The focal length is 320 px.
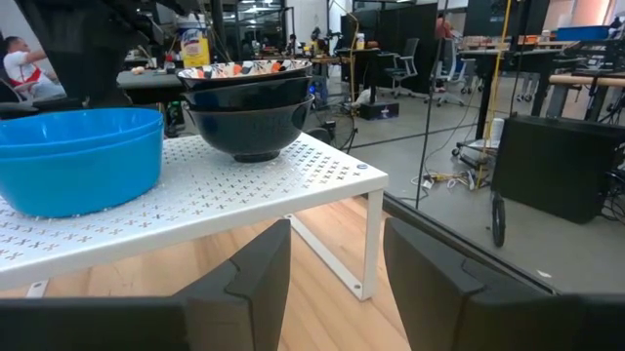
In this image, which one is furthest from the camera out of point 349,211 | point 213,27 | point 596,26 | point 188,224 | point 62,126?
point 596,26

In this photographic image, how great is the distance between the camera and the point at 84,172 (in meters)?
0.209

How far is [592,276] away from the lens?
1.388 m

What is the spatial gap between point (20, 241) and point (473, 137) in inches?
130.73

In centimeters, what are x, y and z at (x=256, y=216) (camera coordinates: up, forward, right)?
(-2.8, 22.1, -3.7)

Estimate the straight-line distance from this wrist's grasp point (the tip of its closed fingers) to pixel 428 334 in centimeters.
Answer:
4.3

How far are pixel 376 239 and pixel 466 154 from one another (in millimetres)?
2588

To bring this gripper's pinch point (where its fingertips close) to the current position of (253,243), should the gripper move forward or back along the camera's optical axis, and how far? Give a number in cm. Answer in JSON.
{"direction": "back", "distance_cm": 2.5}

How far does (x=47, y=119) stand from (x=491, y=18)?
8.682ft

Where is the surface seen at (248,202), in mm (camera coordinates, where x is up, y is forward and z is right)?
(-18, 227, -44)

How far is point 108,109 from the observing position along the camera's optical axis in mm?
287

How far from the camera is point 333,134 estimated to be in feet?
8.967

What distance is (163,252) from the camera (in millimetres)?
403

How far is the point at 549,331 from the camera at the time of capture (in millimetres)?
44

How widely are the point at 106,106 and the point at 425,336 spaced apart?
35.1 centimetres

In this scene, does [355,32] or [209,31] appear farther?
[355,32]

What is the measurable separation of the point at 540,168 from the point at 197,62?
196.3cm

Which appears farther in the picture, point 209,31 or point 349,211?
point 209,31

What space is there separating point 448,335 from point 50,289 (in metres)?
0.429

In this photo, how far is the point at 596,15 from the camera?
332.1 cm

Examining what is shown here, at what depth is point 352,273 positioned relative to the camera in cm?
36.2

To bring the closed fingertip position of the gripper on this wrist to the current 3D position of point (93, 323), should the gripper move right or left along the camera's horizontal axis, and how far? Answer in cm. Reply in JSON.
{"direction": "left", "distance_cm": 3.4}

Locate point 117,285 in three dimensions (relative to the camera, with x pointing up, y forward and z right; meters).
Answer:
(-0.121, 0.349, -0.214)

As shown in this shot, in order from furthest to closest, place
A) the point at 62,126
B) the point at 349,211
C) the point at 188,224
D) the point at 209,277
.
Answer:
the point at 349,211 → the point at 62,126 → the point at 188,224 → the point at 209,277

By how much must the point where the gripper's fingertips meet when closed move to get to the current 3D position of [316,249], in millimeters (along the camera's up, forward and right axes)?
(-74, 294, -2)

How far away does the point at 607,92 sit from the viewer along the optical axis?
6.504 feet

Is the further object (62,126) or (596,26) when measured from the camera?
(596,26)
